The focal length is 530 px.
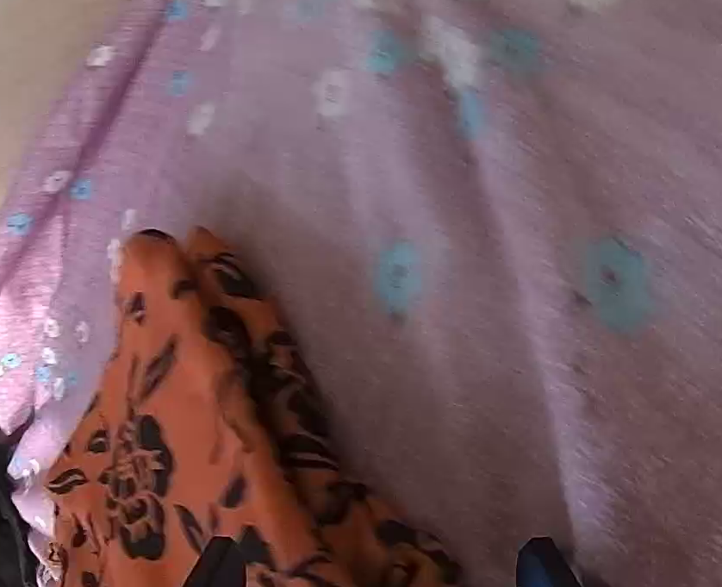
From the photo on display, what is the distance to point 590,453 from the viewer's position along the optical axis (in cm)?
11.1

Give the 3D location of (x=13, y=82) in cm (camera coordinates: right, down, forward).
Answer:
(-32.5, -22.1, 40.1)

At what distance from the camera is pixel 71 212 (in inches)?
17.92

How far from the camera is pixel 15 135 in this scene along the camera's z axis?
0.412 m

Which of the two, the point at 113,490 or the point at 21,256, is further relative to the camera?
the point at 21,256

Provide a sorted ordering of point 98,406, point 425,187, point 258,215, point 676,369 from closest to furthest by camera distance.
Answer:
point 676,369
point 425,187
point 258,215
point 98,406

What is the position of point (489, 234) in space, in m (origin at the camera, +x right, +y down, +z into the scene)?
(0.035, -0.017, 0.145)

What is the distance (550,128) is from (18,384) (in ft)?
1.966

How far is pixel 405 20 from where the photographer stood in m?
0.190

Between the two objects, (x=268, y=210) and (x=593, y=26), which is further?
(x=268, y=210)

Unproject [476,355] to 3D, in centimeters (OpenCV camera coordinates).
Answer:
(3.1, 1.6, 14.1)

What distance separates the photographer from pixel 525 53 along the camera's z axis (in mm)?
149

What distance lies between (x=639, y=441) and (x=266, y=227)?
17.3 cm

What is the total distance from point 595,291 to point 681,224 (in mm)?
27

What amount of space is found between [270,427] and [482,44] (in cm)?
14.6

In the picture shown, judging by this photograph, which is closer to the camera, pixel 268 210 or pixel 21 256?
pixel 268 210

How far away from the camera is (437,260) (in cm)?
15.8

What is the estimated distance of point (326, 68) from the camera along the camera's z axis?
0.222m

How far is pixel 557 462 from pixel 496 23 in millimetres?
139

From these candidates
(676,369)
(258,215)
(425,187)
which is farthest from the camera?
(258,215)

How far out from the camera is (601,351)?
0.115 meters

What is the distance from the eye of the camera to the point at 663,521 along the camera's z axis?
94mm

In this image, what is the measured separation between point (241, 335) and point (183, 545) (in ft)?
0.280
